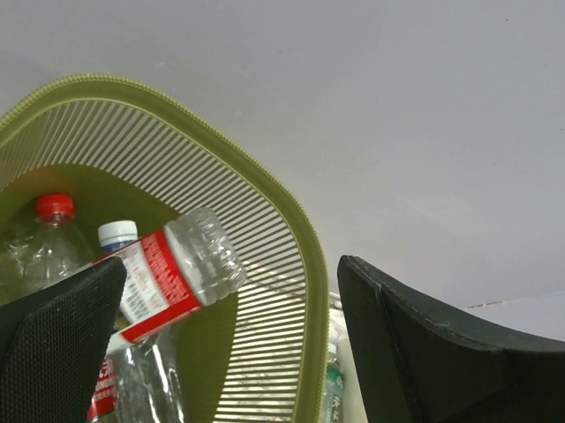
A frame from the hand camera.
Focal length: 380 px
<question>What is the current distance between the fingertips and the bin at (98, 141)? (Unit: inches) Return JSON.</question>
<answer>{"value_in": 7.2}</answer>
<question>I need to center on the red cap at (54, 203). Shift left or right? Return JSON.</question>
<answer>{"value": "left"}</answer>
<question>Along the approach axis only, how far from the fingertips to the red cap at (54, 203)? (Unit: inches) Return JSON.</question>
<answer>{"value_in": 5.9}</answer>
